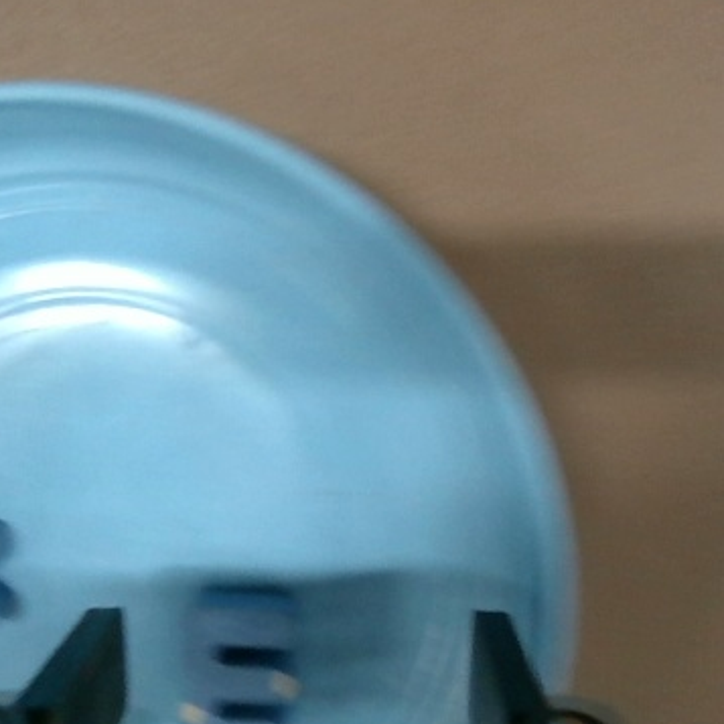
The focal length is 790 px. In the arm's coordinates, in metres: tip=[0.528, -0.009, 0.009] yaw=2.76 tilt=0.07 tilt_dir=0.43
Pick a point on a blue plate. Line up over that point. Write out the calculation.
Blue plate: pixel (98, 319)
Where the gripper would land: (301, 643)
Gap right in the image ≈ -0.042 m
Gap up in the image ≈ 0.073 m
Image right, in the arm's axes = (cos(yaw), sin(yaw)) = (cos(2.76), sin(2.76)) = (-0.928, 0.372)
Image up, in the arm's axes = (-sin(yaw), cos(yaw)) = (-0.372, -0.928)
Move = gap right × image right + gap up × image up = -0.042 × (-0.928, 0.372) + 0.073 × (-0.372, -0.928) = (0.012, -0.083) m
Target = tip + move = (0.528, -0.009) + (0.012, -0.083) = (0.540, -0.092) m
Length of the move = √(0.012² + (-0.083)²) = 0.084 m
Lined up before moving (within 0.02 m)? 0.084 ≥ 0.02, so no
